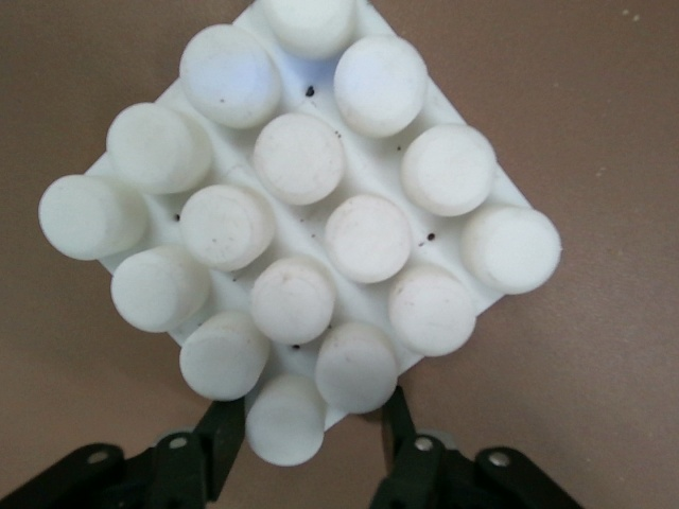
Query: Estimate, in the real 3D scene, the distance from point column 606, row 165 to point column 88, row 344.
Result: They're about 200 mm apart.
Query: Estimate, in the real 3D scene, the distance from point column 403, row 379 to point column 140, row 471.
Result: They're about 91 mm apart.
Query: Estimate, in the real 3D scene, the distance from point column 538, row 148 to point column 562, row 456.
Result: They're about 118 mm apart.
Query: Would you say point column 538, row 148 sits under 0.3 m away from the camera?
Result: Yes
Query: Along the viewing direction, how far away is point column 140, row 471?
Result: Maybe 108 mm.
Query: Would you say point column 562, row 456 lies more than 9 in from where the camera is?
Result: No
